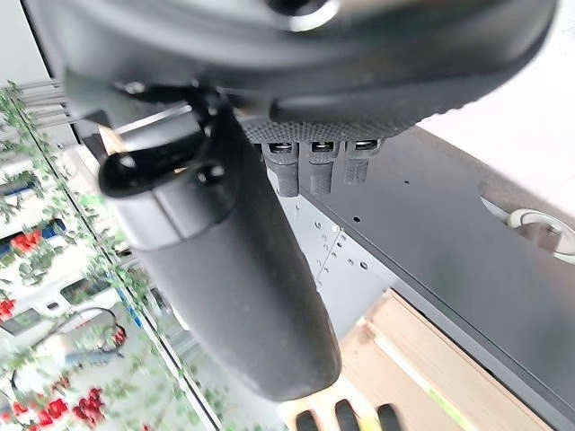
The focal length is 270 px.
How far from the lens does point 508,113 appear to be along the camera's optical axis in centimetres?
51.2

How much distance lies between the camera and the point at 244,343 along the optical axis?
0.247 ft

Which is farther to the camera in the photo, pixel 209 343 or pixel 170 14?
pixel 209 343

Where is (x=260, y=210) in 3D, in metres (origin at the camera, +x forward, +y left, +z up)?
(0.066, 0.006, 0.003)

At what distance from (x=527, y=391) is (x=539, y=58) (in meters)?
0.514

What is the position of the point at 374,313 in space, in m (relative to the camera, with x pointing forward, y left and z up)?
(0.362, -0.118, -0.124)

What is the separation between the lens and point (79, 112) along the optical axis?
0.055 meters

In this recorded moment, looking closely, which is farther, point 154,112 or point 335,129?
point 335,129

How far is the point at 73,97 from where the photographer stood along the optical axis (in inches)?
2.11

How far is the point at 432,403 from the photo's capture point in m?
0.300

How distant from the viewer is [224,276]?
6.3 centimetres

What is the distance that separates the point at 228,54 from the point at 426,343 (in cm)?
39.3

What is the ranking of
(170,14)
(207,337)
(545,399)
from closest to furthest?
(170,14) → (207,337) → (545,399)

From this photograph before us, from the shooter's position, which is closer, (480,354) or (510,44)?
(510,44)

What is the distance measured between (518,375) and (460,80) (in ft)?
1.320

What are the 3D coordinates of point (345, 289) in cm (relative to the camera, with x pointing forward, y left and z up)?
(42.4, -9.3, -10.7)

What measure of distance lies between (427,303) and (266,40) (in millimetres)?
387

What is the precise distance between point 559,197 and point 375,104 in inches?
26.68

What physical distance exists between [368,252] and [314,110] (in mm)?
361

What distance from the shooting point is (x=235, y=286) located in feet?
0.215

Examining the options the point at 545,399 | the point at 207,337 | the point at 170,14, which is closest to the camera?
the point at 170,14

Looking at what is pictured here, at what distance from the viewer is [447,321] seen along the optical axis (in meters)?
0.340

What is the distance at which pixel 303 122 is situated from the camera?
0.238 ft
